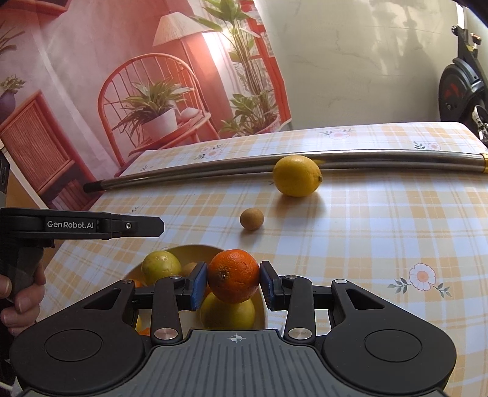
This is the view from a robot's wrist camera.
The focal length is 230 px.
If I put my fingers on the right side of the yellow-green fruit @ <158, 265>, from the camera's view, are they between the yellow-green fruit @ <158, 265> and the lemon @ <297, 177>? Answer: yes
Wiping the photo from its left edge toward its right edge, which gets reached sooner, the yellow-green fruit @ <158, 265> or the lemon? Answer: the yellow-green fruit
